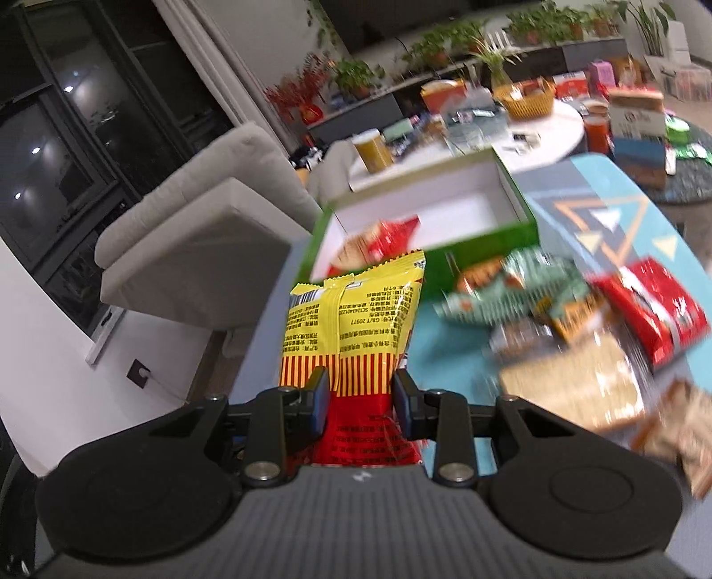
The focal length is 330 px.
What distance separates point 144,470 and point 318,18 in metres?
2.60

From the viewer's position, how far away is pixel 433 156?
0.84m

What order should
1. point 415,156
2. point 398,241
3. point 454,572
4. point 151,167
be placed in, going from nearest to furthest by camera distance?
point 454,572
point 398,241
point 415,156
point 151,167

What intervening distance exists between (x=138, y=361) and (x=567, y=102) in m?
1.73

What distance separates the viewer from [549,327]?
24.4 centimetres

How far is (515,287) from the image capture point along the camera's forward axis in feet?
0.81

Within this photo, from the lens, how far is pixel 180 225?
542 millimetres

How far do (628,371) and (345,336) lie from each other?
0.20m

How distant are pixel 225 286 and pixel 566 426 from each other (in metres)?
0.77

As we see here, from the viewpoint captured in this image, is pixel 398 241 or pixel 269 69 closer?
pixel 398 241

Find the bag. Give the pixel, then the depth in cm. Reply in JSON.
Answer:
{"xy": [356, 325], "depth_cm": 14.8}

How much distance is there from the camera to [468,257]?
0.997 feet

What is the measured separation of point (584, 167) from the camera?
37.8 centimetres

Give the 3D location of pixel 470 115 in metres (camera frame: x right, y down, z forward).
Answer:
(0.304, -0.498, 0.772)

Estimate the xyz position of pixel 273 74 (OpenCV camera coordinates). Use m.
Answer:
(-0.650, -1.666, 2.010)

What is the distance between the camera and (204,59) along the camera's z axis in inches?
63.15

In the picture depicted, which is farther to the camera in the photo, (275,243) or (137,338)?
(137,338)

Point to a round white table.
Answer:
(490, 143)

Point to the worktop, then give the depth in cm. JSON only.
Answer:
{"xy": [596, 214], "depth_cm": 31.3}

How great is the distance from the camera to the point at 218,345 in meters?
1.38
